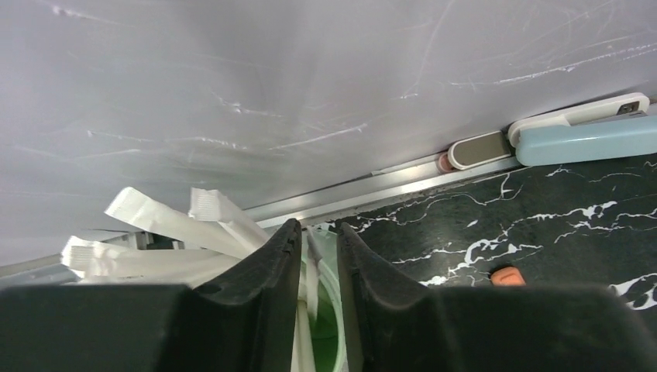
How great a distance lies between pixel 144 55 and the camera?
0.306 feet

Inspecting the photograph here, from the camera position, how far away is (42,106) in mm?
105

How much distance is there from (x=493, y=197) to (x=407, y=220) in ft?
0.261

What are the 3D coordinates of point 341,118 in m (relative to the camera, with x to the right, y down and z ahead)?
(0.010, -0.037, 0.176)

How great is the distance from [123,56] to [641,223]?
37.8 cm

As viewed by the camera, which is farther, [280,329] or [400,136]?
[400,136]

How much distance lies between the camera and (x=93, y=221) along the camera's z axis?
28.0cm

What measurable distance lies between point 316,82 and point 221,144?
2.56 inches

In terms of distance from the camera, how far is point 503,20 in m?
0.120

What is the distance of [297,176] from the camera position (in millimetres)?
289

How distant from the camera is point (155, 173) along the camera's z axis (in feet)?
0.632

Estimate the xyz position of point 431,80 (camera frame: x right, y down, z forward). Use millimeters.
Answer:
(52, -51, 157)

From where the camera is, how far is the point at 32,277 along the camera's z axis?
420 mm

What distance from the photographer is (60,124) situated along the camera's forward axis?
0.383 ft

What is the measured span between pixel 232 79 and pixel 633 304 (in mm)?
353

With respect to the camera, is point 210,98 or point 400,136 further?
point 400,136

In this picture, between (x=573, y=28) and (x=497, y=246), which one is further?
(x=497, y=246)

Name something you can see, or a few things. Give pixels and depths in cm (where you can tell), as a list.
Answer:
- green cup (325, 332)
- white straws (155, 225): 13.9 cm
